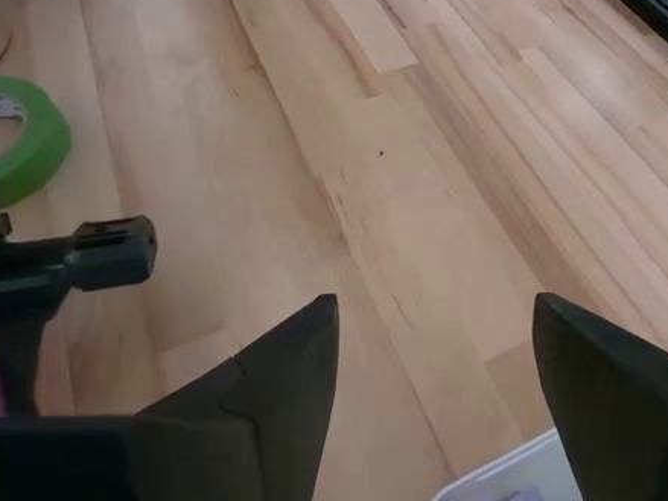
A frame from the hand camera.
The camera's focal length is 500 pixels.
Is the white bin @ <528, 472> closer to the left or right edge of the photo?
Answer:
right
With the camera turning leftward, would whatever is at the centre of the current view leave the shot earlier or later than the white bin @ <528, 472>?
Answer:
later
